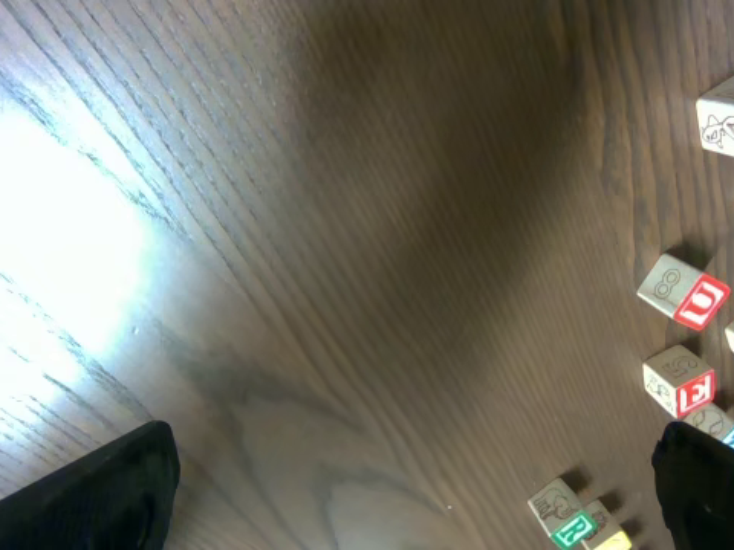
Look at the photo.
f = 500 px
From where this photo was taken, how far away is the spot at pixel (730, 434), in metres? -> 0.331
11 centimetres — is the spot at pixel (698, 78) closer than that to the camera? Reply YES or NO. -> NO.
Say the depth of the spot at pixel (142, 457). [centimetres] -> 8.8
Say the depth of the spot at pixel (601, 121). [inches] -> 9.3
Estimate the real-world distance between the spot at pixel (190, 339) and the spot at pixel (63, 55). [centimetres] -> 12.3
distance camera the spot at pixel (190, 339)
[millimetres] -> 238
